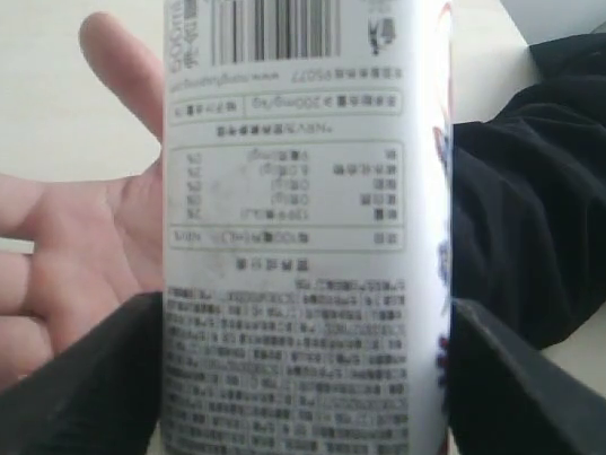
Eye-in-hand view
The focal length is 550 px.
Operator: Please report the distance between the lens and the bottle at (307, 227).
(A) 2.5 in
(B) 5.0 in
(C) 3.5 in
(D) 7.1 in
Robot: (C)
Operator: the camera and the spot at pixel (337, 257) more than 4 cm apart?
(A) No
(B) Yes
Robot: (B)
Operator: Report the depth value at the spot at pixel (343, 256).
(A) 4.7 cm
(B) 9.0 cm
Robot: (B)
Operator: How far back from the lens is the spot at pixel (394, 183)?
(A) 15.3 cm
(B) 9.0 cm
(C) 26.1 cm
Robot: (B)
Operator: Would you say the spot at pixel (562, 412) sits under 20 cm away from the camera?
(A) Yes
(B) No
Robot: (A)
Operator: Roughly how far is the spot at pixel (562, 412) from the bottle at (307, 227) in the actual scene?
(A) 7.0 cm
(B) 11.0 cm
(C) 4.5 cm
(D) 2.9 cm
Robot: (C)
